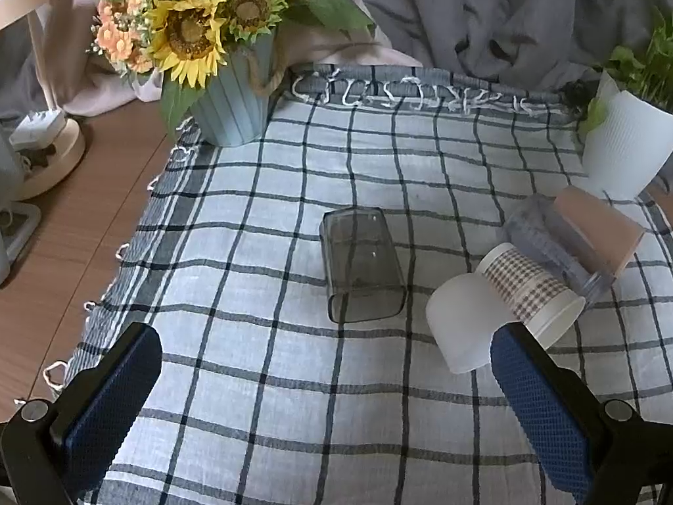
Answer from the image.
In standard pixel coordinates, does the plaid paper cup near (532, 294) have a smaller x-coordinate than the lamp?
no
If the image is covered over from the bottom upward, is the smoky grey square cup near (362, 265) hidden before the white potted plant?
yes
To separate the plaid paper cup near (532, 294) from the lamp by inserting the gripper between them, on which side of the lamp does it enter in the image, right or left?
right
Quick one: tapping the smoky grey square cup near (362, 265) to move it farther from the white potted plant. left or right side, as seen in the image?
right
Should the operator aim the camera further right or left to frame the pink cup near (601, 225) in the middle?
right
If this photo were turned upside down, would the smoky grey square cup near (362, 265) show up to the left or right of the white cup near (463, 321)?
right
